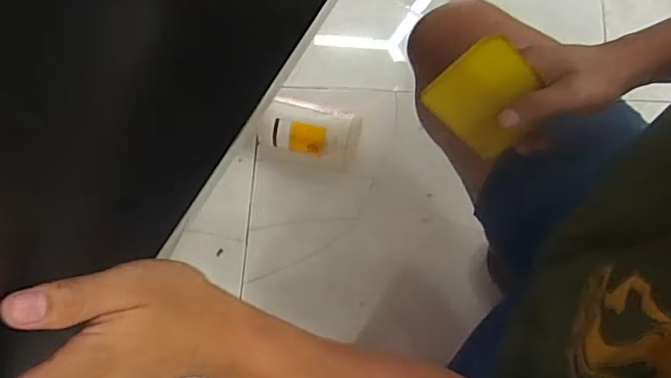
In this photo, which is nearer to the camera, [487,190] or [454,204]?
[487,190]

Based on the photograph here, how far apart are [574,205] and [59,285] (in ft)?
1.554

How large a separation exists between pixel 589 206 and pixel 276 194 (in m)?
0.509

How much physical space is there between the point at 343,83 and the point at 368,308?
387 millimetres

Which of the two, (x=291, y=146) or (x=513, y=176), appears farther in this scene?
(x=291, y=146)

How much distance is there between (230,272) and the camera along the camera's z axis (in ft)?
2.907

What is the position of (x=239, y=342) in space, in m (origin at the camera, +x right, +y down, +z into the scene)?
(-0.055, 0.088, 0.312)

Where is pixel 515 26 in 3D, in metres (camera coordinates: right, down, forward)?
(0.198, -0.179, 0.600)

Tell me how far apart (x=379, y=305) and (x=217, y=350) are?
1.932 feet

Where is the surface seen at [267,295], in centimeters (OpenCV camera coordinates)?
(-11.0, 17.2, 87.7)

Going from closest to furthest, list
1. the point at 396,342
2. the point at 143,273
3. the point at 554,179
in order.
1. the point at 143,273
2. the point at 554,179
3. the point at 396,342

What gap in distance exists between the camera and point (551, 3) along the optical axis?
101.1 cm

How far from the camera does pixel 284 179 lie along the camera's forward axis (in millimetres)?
915

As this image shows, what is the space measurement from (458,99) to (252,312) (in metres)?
0.221

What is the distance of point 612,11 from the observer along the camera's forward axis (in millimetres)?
1002

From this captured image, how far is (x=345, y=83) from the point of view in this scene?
95.5 centimetres

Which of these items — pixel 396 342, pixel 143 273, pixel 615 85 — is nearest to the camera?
pixel 143 273

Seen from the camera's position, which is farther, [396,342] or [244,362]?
[396,342]

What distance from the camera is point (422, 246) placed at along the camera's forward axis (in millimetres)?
892

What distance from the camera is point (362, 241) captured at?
2.951ft

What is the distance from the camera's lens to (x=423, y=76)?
0.637m

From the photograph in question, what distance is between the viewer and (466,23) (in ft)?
2.006

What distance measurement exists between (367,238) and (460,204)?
16.1cm
